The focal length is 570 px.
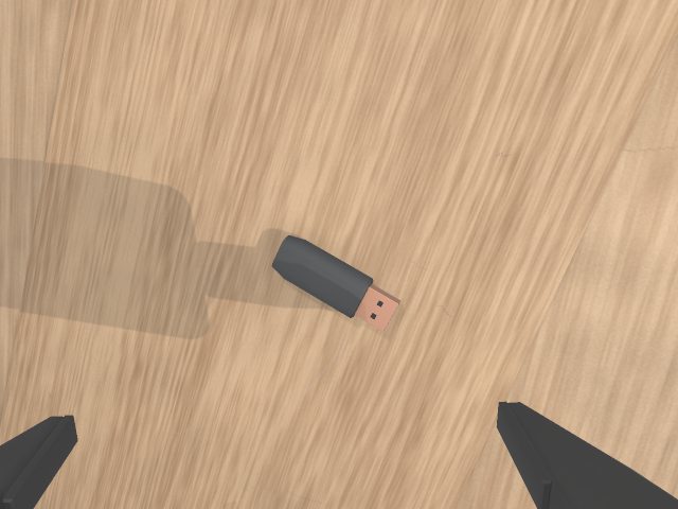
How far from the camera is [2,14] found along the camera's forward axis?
23.2cm

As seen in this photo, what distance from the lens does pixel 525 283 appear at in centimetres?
18.8

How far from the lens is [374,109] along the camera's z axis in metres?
0.192

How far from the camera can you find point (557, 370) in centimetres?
19.2

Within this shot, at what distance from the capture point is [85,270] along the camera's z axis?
0.242 meters

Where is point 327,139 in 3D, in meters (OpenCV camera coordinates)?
(-0.004, -0.040, 0.199)

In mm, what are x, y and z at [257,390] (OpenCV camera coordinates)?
(-32, 54, 228)

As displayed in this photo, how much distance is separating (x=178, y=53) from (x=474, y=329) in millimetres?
146

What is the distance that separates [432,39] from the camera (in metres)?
0.182

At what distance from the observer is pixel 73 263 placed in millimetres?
243

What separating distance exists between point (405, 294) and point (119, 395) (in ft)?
0.452

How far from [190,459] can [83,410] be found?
0.056m

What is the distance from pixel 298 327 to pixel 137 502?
0.121 metres

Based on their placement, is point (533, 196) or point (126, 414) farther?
point (126, 414)

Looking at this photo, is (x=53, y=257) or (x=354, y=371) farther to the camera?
(x=53, y=257)

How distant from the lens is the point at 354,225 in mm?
202

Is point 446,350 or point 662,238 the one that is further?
point 446,350
